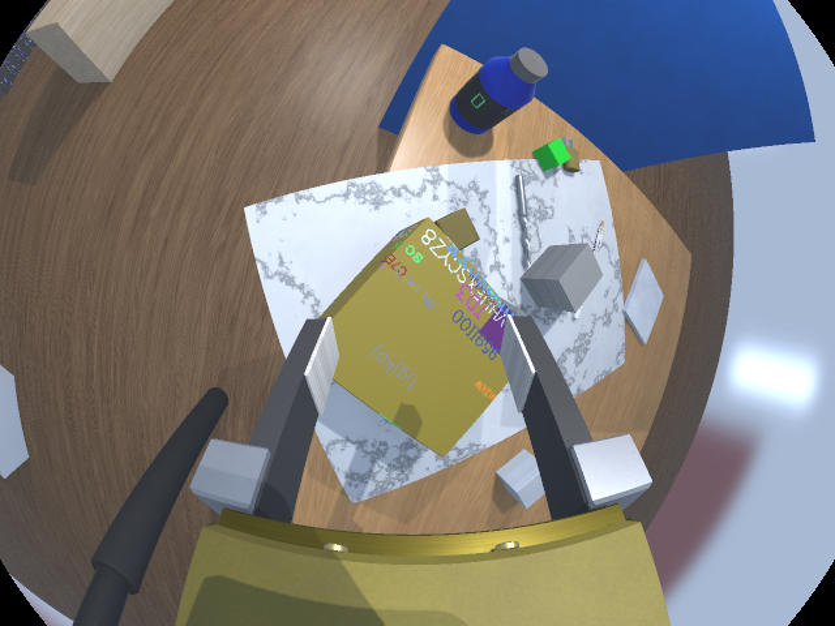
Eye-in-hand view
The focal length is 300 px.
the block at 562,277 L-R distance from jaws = right by 0.133 meters
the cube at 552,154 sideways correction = right by 0.147 meters
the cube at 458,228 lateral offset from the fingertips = right by 0.034 meters
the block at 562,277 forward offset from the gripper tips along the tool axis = 0.132 meters
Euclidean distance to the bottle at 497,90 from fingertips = 0.215 meters
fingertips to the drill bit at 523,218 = 0.229 meters
